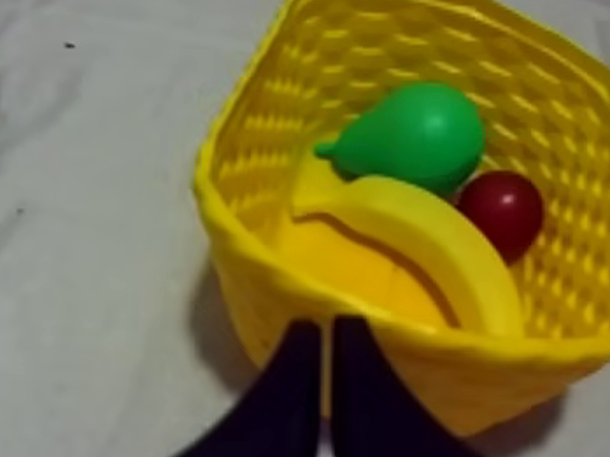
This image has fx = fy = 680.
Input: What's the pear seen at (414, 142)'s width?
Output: 7.2 cm.
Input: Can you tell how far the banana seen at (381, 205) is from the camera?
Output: 34.4 cm.
